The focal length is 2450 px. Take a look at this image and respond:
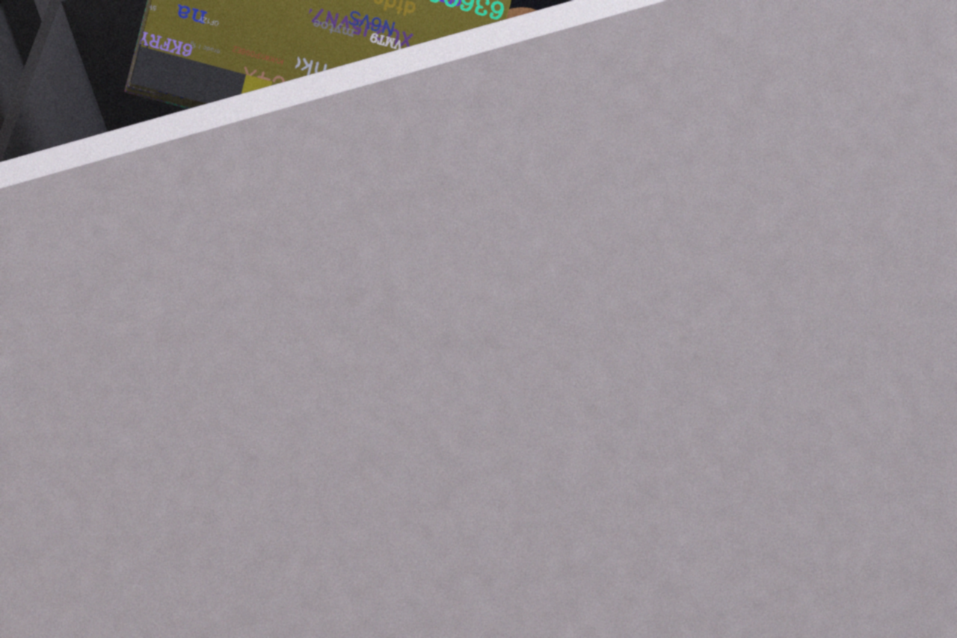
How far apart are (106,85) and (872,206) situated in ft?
3.565

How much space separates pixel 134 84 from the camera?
1.507 meters

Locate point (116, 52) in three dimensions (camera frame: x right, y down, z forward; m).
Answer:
(-0.269, -0.198, 1.821)

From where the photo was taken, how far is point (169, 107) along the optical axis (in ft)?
6.051

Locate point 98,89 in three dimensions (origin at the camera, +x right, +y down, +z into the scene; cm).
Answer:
(-28.5, -17.2, 183.7)

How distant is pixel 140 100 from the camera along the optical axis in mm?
1841

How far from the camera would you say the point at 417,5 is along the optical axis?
1541 millimetres

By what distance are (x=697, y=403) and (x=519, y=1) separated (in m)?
0.968

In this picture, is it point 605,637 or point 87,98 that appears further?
point 87,98

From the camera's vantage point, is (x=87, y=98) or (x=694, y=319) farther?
(x=87, y=98)

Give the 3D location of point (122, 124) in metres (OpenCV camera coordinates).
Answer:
(-0.269, -0.147, 1.852)

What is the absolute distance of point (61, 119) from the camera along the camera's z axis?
1740 mm

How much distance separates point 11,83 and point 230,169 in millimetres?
1141

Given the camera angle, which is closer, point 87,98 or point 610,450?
point 610,450

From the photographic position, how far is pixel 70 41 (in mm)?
1805

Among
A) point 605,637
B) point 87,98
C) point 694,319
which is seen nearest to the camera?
point 694,319

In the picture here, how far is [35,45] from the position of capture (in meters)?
1.738

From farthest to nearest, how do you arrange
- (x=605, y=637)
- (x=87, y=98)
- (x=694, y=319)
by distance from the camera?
(x=87, y=98), (x=605, y=637), (x=694, y=319)

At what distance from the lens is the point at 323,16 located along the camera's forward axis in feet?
5.018

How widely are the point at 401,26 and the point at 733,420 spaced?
71.4cm

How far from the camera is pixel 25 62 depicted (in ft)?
6.370

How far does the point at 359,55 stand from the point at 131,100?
0.359 metres

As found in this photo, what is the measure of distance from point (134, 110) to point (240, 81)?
13.57 inches
